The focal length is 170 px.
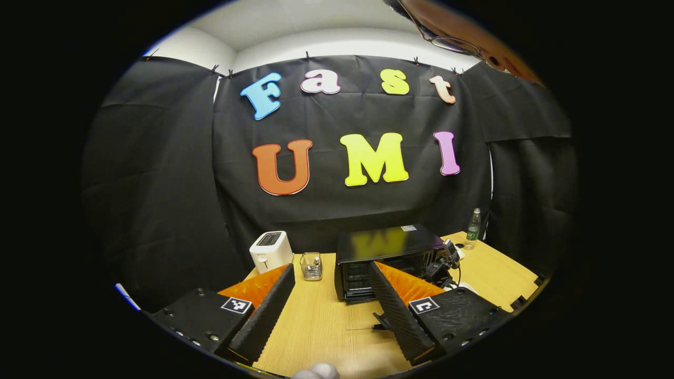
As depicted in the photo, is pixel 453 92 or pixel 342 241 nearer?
pixel 342 241

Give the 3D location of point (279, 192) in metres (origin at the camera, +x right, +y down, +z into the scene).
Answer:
(-0.266, -0.006, 0.780)

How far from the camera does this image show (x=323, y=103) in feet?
2.406

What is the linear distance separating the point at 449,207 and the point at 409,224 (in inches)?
11.52

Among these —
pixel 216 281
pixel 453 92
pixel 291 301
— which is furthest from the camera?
pixel 453 92

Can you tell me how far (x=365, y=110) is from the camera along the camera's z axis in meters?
0.750

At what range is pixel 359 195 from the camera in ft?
2.592

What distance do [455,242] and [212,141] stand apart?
4.472 ft

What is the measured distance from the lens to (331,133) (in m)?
0.761

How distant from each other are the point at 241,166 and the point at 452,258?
93.7cm

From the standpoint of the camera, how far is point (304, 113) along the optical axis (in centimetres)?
73.7

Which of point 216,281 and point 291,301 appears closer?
point 291,301

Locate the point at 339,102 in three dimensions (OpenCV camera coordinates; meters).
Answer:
(0.024, -0.524, 0.736)

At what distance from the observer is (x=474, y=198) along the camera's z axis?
2.627 feet

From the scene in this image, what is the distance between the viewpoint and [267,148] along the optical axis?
29.45 inches

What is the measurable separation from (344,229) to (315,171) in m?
0.341

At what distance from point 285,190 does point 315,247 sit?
14.03 inches

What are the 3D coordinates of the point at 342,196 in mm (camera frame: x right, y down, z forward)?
(35, 17, 789)

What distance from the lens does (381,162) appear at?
0.781 m

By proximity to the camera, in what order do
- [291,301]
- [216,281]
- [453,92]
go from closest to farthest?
[291,301] < [216,281] < [453,92]

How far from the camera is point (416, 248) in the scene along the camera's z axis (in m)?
0.388

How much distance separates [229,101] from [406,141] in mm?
1015

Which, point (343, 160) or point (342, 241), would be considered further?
point (343, 160)
